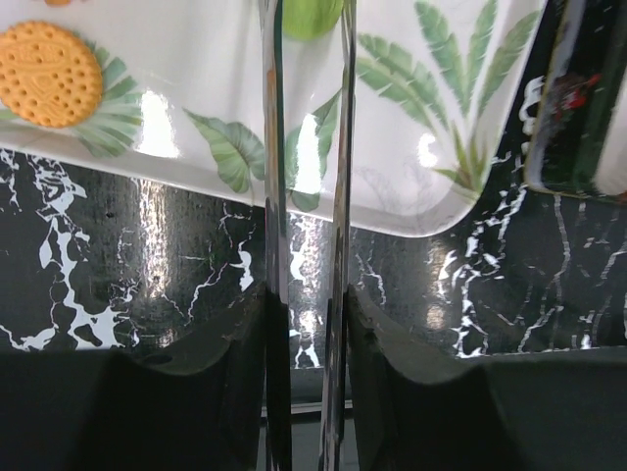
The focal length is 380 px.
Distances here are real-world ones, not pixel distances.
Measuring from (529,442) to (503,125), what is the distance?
0.786 ft

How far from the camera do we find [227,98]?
8.24 inches

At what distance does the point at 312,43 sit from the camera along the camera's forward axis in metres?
0.21

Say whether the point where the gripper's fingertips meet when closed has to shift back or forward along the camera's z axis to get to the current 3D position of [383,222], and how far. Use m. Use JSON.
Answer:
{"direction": "forward", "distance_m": 0.088}

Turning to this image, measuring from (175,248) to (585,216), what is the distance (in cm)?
29.1

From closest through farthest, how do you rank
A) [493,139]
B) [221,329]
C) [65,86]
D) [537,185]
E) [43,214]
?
[221,329]
[65,86]
[43,214]
[493,139]
[537,185]

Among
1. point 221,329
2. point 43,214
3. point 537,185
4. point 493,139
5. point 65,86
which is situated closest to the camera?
point 221,329

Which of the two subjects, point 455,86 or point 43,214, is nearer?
point 43,214

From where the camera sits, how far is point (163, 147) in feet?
0.69

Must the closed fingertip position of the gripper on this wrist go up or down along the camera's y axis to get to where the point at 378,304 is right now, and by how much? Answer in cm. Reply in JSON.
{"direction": "down", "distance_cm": 2.6}

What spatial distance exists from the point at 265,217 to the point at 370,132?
8.1 cm

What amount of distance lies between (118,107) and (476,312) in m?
0.27

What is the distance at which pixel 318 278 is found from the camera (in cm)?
25.2

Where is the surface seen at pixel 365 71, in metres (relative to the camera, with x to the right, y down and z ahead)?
(0.030, -0.097, 0.221)

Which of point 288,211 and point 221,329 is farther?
point 288,211

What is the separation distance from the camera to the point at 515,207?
268mm

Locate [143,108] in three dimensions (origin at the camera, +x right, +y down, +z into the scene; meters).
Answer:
(-0.091, -0.070, 0.202)

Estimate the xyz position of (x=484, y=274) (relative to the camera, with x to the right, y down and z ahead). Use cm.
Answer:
(12.3, 2.5, 27.6)

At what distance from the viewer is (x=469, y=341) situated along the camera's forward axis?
0.943ft

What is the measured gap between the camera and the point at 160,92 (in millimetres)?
202

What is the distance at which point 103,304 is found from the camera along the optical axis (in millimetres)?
229

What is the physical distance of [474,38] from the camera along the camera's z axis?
0.754ft

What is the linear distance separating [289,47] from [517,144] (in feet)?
0.54

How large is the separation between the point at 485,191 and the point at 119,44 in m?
0.24

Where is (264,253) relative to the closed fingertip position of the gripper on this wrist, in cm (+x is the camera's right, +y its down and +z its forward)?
(-3.0, -1.0, 9.2)

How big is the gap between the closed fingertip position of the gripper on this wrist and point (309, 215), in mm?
81
